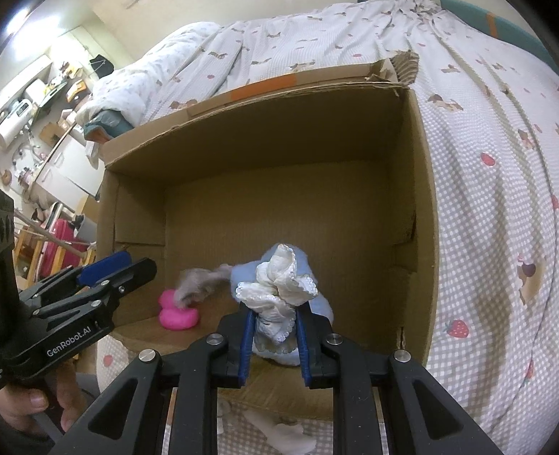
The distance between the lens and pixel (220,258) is 23.4 centimetres.
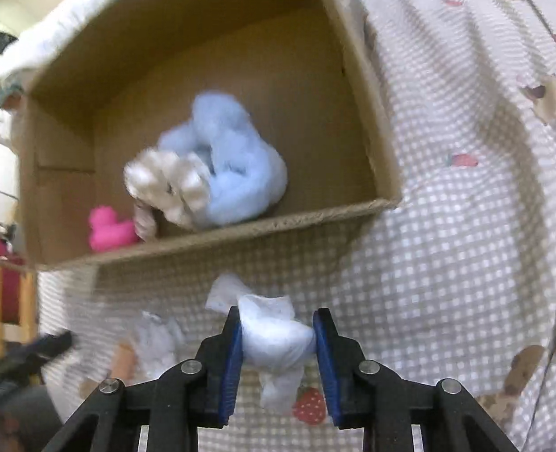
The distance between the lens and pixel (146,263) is 20.1 centimetres.
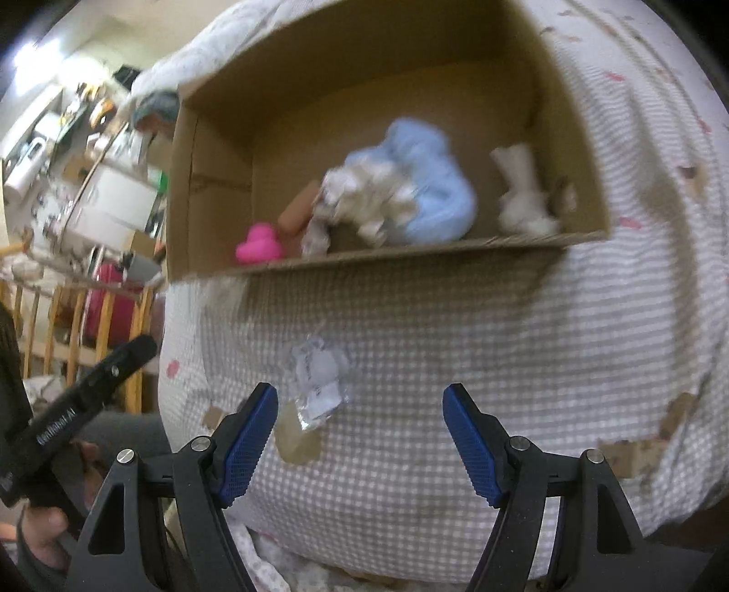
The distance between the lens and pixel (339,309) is 19.6 centimetres.
